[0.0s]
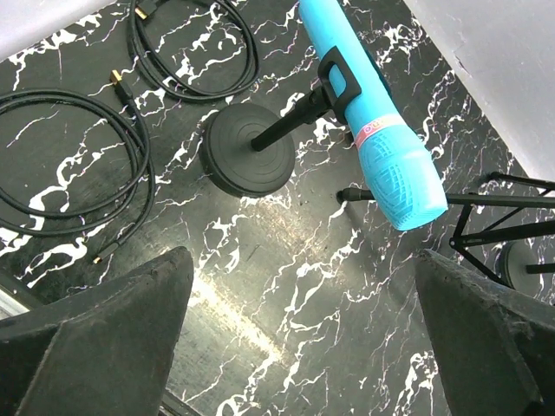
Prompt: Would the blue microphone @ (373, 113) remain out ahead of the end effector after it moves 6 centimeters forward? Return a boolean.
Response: True

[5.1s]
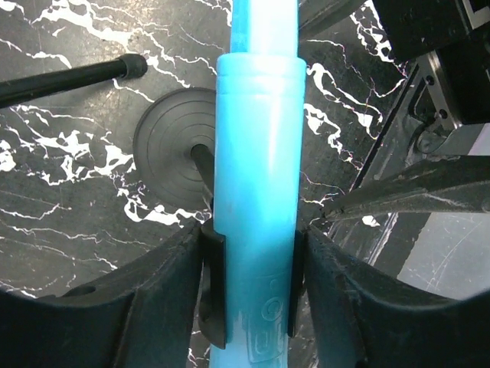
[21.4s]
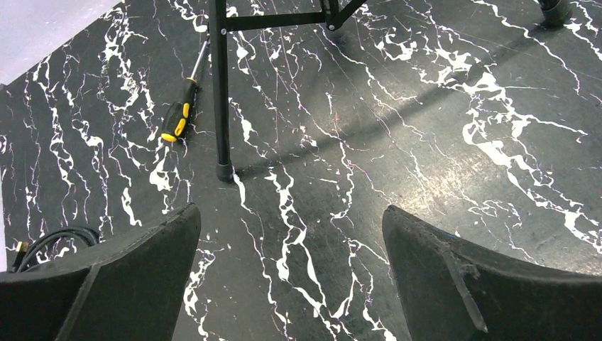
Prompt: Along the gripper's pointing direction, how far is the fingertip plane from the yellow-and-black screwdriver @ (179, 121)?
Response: 20.2 centimeters.

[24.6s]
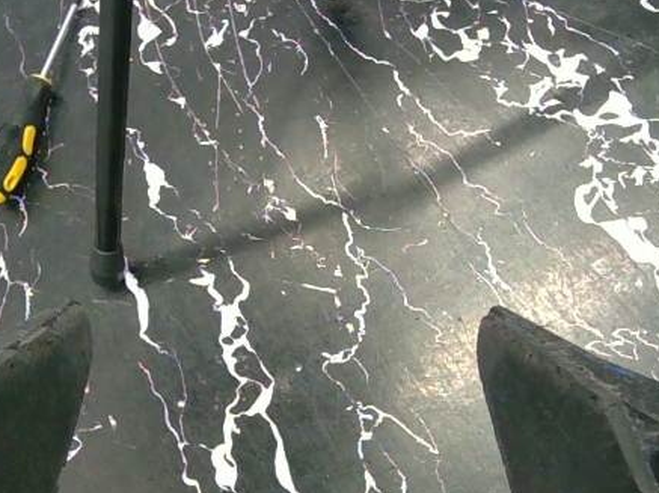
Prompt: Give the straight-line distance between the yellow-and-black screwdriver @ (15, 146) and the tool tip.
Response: 29.1 centimeters.

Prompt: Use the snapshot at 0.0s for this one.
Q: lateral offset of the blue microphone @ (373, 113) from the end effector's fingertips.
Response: Right 4.5 centimeters.

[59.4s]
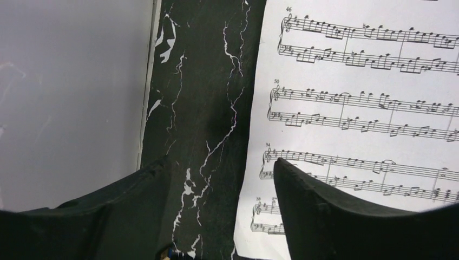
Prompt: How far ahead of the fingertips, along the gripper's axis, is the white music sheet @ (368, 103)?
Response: 5.6 centimeters.

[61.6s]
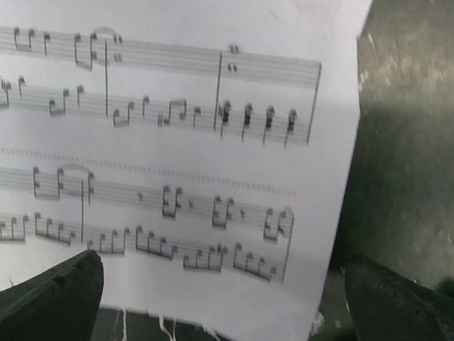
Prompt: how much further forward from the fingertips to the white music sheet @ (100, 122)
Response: 3.9 centimeters.

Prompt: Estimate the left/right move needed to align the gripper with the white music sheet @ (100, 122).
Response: Left 4.5 centimeters.

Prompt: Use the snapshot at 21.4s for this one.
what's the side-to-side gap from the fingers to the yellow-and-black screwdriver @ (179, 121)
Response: Left 13.8 centimeters.

